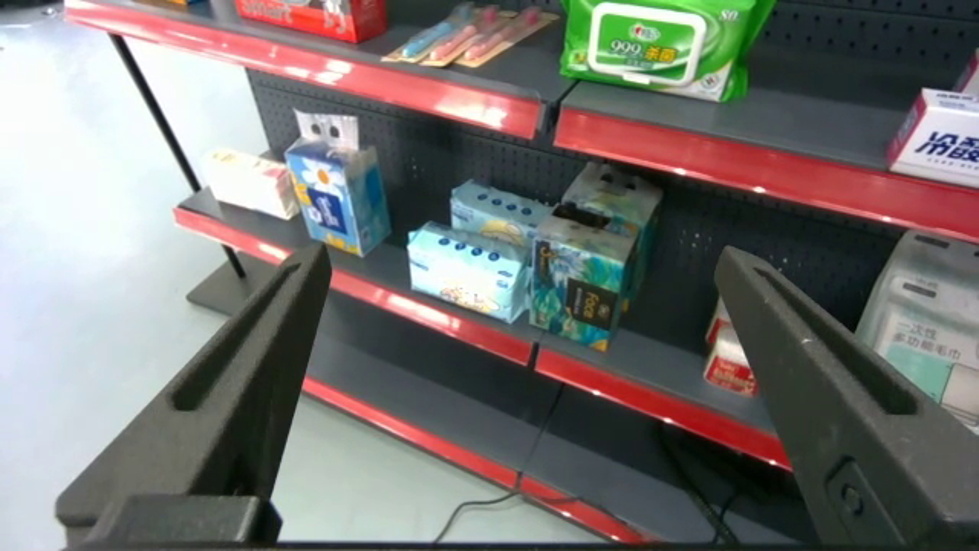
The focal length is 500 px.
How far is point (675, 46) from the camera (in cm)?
50.8
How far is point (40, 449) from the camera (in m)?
1.200
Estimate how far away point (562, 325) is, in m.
0.790
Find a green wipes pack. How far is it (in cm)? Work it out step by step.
Location: (653, 45)
Opposite edges: (565, 50), (747, 50)
Size in pixels = 747 - 565 = 182 px
Actual size ≈ 18.7 cm
Distance from the camera = focal length × actual size / size in pixels = 500 × 18.7 / 182 = 51.4 cm
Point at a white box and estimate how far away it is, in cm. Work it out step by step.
Location: (247, 178)
Opposite edges: (244, 208), (258, 156)
Size in pixels = √((258 - 244)² + (208 - 156)²) = 54 px
Actual size ≈ 11.2 cm
Distance from the camera = focal length × actual size / size in pixels = 500 × 11.2 / 54 = 103.7 cm
